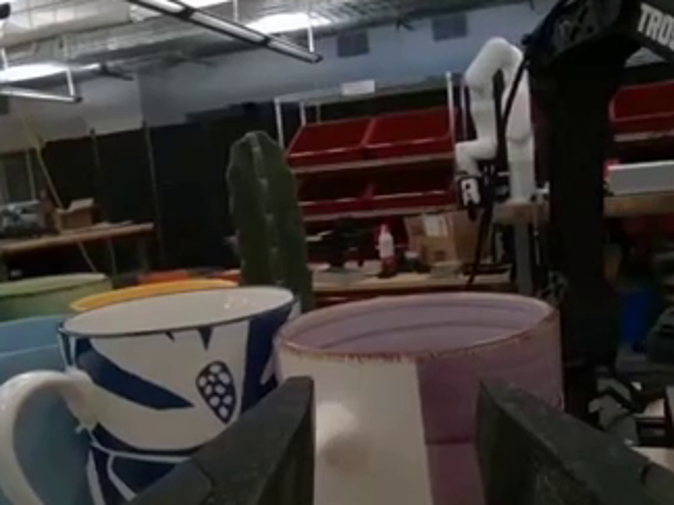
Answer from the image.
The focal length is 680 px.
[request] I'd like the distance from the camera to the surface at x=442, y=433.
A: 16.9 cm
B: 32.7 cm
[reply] A
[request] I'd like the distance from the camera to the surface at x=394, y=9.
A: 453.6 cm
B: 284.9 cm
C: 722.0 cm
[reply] A
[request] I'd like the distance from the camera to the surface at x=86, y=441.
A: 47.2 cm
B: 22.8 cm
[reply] B
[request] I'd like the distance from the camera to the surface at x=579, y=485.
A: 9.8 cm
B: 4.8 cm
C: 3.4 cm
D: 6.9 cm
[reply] D
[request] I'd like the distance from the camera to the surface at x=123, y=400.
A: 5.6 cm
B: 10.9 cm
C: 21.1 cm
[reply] C
